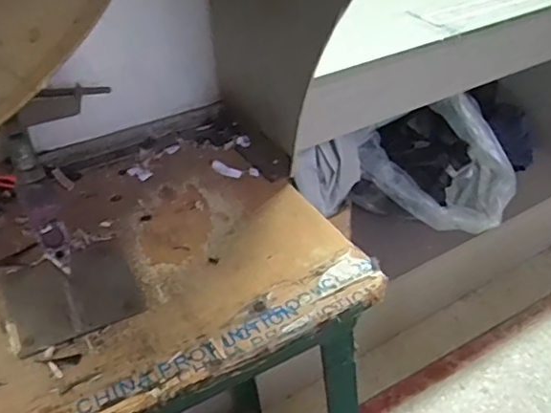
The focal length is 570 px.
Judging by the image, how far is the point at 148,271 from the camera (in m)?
0.52

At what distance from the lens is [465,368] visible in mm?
1342

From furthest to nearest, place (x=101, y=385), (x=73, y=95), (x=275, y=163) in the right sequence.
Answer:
(x=275, y=163) → (x=73, y=95) → (x=101, y=385)

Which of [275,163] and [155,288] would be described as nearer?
[155,288]

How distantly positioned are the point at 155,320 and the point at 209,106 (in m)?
0.35

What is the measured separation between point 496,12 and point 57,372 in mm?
1102

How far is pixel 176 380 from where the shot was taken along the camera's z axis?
1.382ft

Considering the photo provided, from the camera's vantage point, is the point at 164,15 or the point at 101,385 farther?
the point at 164,15

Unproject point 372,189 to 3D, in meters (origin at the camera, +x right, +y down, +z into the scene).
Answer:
(0.218, -0.038, 1.271)

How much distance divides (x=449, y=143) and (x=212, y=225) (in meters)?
0.84

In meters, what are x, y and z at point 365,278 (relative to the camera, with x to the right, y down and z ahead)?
(0.080, 0.064, 0.499)

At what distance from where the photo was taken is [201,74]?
2.321ft

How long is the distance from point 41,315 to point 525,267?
1.47 m

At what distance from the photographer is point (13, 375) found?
1.418 feet

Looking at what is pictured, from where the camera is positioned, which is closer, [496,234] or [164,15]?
[164,15]

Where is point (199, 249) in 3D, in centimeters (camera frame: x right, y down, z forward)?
(-7.2, 4.1, 54.3)

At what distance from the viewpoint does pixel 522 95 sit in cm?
154.8

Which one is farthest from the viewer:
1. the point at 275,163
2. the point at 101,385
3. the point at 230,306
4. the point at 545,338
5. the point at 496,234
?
the point at 496,234

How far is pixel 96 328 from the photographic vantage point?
46.8 centimetres

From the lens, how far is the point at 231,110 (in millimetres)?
720

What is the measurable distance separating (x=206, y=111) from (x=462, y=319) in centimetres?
105.6

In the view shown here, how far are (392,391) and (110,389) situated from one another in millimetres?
999

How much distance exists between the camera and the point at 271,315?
18.54 inches
